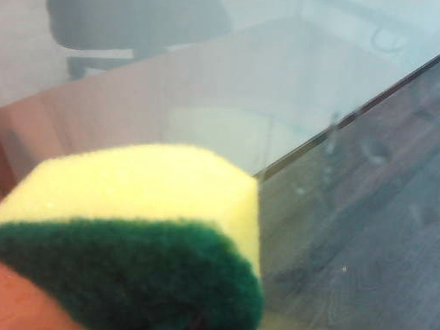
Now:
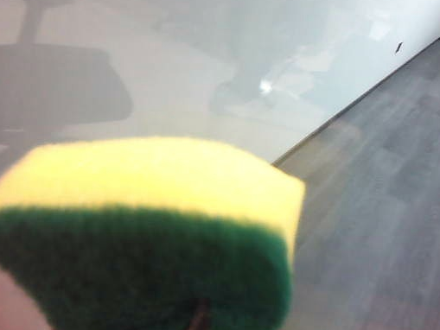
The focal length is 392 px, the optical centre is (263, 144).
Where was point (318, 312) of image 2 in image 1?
[427, 248]
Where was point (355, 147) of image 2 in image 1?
out of view
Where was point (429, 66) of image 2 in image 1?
out of view
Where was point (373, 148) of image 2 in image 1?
out of view
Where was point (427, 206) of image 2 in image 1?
out of view
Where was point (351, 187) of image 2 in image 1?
out of view
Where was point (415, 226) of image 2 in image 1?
out of view
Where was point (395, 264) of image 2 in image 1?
out of view
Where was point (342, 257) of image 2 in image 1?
out of view
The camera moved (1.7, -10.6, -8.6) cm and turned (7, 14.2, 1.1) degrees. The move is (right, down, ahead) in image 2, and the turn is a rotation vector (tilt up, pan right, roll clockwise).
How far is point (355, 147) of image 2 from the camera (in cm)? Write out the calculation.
In image 1: out of view, so can't triangulate
Depth ≈ 247.4 cm
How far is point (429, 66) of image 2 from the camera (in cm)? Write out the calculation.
In image 1: out of view, so can't triangulate
Depth ≈ 455.8 cm
